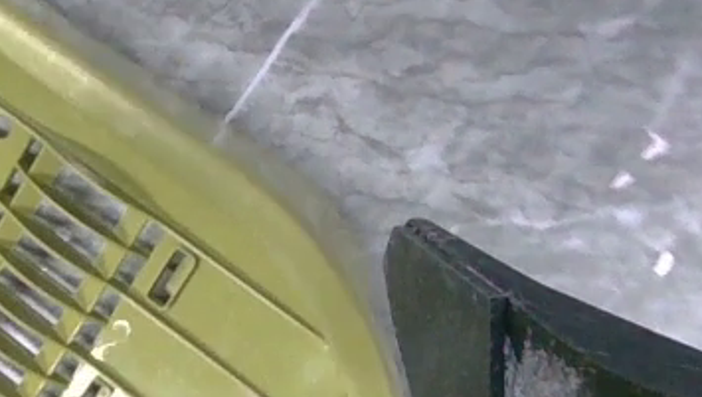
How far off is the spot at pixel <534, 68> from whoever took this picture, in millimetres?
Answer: The spot at pixel <534, 68> sits about 324mm away.
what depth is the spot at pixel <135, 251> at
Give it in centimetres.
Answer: I'd estimate 33cm.
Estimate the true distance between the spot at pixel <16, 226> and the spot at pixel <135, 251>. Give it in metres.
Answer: About 0.05m apart.
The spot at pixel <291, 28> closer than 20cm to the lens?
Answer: no
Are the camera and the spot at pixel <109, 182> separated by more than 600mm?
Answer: no
